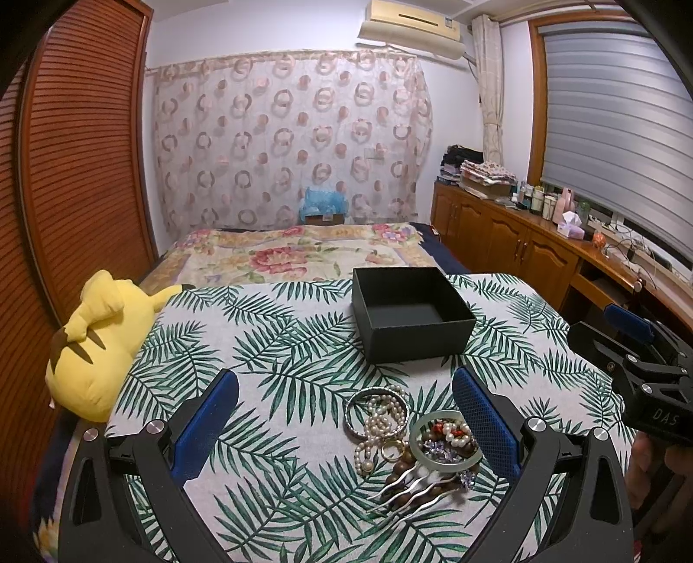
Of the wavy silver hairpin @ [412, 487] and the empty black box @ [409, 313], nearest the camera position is the wavy silver hairpin.
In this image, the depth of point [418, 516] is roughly 6.1 inches.
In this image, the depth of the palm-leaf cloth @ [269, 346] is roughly 12.4 inches.
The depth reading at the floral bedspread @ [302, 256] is 47.9 inches.
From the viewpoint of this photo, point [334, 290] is 16.8 inches away.
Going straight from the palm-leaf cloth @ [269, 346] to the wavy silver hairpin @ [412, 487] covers 8.9 inches.
